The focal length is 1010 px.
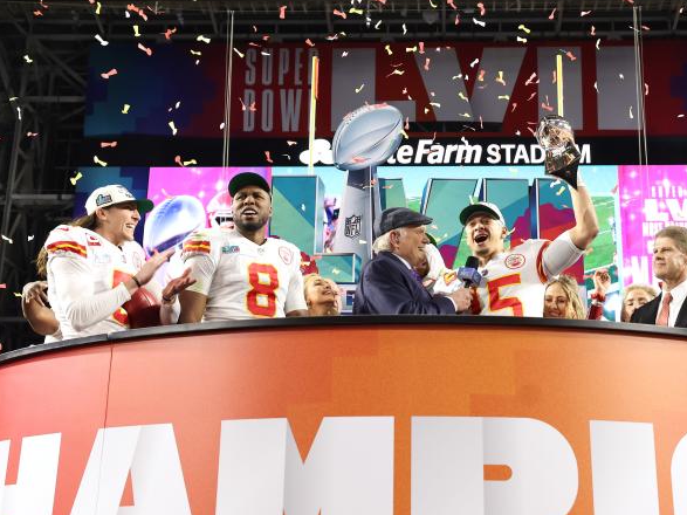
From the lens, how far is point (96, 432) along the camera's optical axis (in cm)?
313

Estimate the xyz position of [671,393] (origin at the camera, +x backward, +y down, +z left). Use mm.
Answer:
(-2940, 404, -968)

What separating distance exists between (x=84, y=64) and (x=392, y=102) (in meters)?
5.79

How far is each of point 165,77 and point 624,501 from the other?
12686mm

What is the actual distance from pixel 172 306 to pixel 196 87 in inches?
424

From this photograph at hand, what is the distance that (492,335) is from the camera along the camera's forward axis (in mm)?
2922

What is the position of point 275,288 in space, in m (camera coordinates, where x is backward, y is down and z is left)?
(-4.52, 0.14, 0.30)

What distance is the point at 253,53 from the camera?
14.8 meters

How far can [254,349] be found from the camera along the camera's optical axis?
9.92 ft

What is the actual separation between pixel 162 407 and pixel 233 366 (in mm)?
248

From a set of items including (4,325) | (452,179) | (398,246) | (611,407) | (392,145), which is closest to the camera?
(611,407)

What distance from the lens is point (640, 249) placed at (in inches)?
512

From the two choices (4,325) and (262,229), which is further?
(4,325)

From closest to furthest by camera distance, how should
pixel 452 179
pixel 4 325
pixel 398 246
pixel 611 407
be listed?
pixel 611 407
pixel 398 246
pixel 452 179
pixel 4 325

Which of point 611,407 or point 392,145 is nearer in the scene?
point 611,407

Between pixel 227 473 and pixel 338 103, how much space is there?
11.8 meters

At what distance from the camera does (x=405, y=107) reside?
46.5ft

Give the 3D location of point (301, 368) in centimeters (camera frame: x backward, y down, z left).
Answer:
(-297, 32, 12)

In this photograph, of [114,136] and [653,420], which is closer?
[653,420]

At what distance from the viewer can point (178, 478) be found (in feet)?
9.73

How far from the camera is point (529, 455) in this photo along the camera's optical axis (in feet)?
9.23

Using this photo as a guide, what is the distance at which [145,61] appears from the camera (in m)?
14.7

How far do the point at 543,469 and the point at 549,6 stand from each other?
12.3m
